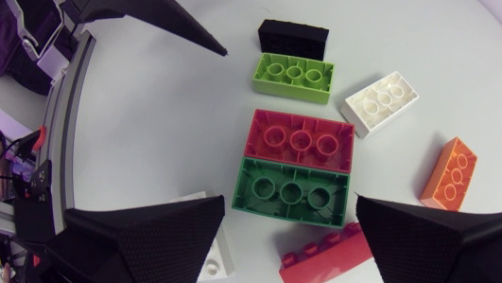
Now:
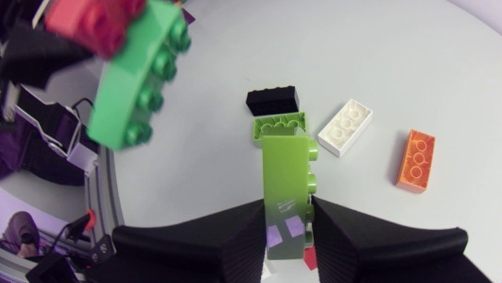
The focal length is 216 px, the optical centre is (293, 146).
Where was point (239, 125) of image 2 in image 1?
[240, 56]
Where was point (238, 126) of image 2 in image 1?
[239, 57]
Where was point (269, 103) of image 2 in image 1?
[289, 40]
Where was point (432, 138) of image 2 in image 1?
[474, 157]
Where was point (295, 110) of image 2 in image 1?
[320, 59]
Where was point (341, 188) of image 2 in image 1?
[353, 182]
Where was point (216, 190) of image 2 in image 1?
[183, 133]
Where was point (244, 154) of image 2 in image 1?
[234, 95]
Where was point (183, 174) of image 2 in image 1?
[151, 102]
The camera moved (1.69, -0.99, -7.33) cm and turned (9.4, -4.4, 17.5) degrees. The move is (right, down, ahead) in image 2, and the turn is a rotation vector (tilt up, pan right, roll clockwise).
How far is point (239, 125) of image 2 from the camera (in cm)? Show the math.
Same point in image 1: (240, 56)
Lens distortion: too large to triangulate
Estimated depth ≈ 29.0 cm
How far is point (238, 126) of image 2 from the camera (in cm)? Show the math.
Same point in image 1: (239, 57)
Lens distortion: too large to triangulate
Estimated depth ≈ 28.9 cm
